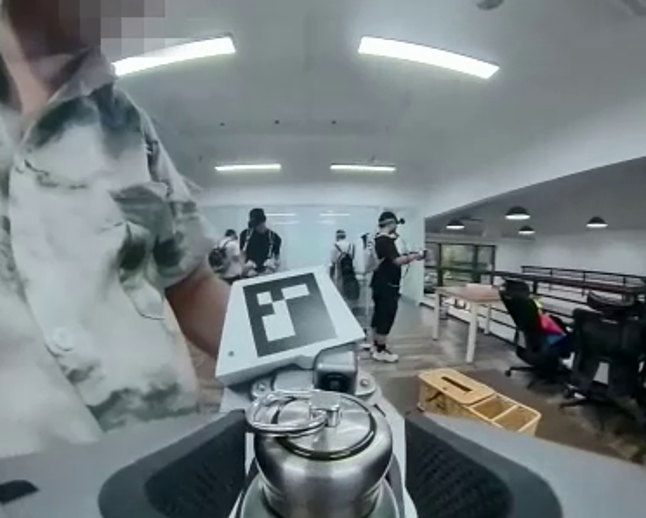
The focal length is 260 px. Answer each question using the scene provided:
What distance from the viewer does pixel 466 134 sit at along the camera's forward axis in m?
3.920

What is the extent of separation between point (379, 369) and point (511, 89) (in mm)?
3885

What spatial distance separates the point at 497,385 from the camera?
0.755 metres

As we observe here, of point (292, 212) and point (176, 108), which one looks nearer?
point (176, 108)

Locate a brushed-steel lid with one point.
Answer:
(323, 468)

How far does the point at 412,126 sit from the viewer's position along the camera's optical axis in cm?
410.2

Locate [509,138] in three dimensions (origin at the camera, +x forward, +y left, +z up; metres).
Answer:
(3.046, -2.529, 1.724)

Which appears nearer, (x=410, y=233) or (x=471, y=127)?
(x=471, y=127)

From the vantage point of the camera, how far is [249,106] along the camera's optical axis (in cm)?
366.9

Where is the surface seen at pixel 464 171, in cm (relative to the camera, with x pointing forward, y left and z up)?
(418.9, -243.2, 156.9)

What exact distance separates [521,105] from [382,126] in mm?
2138

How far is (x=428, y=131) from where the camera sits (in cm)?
420.2

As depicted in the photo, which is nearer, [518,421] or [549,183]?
[518,421]

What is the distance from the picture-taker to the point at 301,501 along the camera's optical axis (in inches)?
2.51

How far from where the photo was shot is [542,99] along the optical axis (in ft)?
7.703

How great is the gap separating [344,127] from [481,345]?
3981 mm

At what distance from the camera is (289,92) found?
340.5 centimetres

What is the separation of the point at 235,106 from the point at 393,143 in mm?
2816
